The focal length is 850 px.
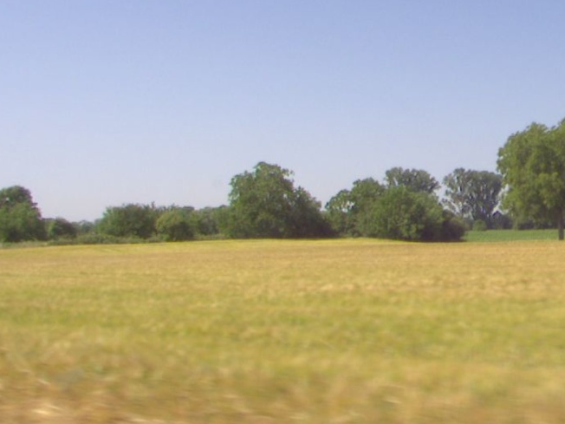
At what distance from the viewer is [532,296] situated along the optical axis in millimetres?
15823

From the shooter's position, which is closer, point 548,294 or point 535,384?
point 535,384

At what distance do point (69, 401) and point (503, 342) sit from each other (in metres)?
5.81

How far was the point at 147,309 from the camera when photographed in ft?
57.4

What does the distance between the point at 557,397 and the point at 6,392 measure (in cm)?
443

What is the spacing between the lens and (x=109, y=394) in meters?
7.39

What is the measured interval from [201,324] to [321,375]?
21.8 feet

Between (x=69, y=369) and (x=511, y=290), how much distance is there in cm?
1143

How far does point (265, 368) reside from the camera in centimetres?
919

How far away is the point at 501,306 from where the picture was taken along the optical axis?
15.0m

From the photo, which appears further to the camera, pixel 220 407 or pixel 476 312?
pixel 476 312

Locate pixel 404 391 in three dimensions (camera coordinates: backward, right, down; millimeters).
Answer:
(-7261, 1034, 1482)

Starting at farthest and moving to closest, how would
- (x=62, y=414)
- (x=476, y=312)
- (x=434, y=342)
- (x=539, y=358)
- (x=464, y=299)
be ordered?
1. (x=464, y=299)
2. (x=476, y=312)
3. (x=434, y=342)
4. (x=539, y=358)
5. (x=62, y=414)

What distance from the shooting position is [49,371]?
9.04 m

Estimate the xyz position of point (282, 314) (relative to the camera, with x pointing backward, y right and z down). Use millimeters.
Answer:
(-15435, 32, 1745)

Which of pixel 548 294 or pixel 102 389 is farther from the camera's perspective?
pixel 548 294

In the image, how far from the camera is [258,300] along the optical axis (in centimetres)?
1909

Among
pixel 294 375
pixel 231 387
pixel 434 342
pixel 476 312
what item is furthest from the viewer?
pixel 476 312

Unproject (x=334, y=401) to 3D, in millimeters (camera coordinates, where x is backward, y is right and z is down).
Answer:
(-6735, 409, 1434)

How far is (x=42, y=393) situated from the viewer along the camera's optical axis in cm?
749

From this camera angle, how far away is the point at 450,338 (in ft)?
38.1

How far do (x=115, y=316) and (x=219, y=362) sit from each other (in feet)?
23.7

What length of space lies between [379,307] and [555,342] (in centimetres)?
573
